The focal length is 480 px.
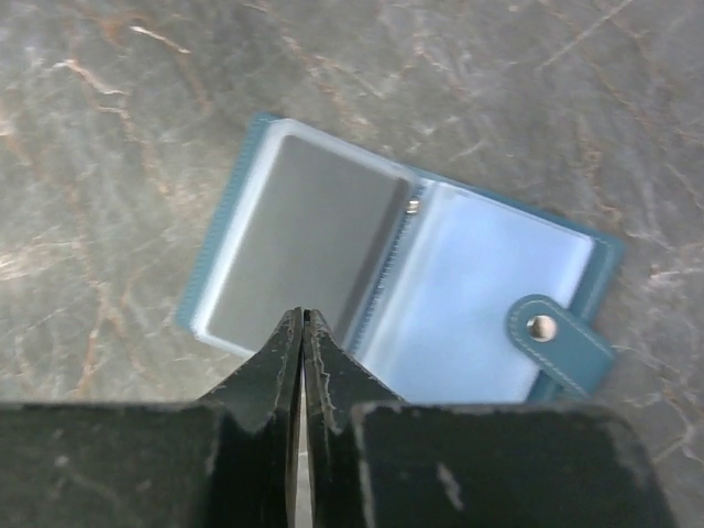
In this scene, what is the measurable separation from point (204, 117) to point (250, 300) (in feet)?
0.29

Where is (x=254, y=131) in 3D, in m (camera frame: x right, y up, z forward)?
(-0.044, 0.060, 0.211)

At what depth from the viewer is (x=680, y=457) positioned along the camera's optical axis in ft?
0.62

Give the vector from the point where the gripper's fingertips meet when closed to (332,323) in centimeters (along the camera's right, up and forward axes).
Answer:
(0.8, -0.8, 4.9)

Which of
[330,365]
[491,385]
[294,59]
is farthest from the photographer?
[294,59]

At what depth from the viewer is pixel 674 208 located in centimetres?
18.9

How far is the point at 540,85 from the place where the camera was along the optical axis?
19.6cm

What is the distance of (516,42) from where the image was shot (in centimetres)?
19.8

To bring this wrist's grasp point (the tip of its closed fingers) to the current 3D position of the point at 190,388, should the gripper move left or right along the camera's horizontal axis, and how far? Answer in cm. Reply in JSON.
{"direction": "left", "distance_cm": 5.9}

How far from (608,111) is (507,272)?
0.244ft

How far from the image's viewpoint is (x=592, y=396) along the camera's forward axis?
192mm

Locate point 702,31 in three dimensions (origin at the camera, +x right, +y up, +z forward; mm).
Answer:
(129, 86, 189)

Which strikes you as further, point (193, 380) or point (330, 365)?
point (193, 380)

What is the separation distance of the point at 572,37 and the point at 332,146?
104 millimetres

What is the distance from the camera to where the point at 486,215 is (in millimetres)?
188

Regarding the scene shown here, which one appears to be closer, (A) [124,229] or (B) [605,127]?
(B) [605,127]

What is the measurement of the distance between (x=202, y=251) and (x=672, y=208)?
19.0 centimetres

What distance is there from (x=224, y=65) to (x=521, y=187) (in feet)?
0.46

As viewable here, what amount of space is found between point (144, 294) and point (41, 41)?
0.14 meters

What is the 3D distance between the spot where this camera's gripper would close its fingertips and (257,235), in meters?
0.06

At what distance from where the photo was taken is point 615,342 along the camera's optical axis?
191mm

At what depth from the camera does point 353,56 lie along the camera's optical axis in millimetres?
207

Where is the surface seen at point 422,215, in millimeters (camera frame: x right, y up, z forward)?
(28, 20, 196)

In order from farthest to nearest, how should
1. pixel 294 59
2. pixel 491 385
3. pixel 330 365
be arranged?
pixel 294 59 > pixel 491 385 > pixel 330 365

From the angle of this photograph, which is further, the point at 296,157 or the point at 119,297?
the point at 119,297

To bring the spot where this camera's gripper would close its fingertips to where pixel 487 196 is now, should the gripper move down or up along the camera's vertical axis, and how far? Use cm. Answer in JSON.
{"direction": "up", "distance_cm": 4.4}

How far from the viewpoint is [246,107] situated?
21.3 centimetres
